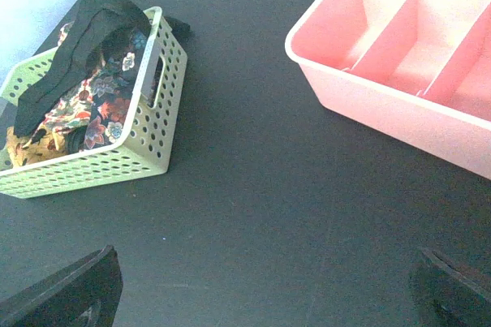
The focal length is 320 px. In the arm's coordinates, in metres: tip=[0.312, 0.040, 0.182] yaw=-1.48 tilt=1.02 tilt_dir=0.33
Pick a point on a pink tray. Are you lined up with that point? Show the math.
Pink tray: pixel (405, 115)
Going straight down, the gripper lands at: (348, 309)
Gap right in the image: about 0.066 m
Gap up in the image: about 0.125 m
Image right, in the arm's axes = (cos(yaw), sin(yaw)) = (cos(-1.48), sin(-1.48)) = (0.091, -0.996)
Image up, in the arm's axes = (-sin(yaw), cos(yaw)) = (0.996, 0.091)
Move = gap right * image right + gap up * image up = 0.066 * (0.091, -0.996) + 0.125 * (0.996, 0.091) = (0.131, -0.054) m
Goal = tip + move = (0.312, 0.040) + (0.131, -0.054) = (0.443, -0.014) m
Length of the move = sqrt(0.131^2 + (-0.054)^2) = 0.142 m
Lined up (within 0.02 m)? 0.142 >= 0.02, so no
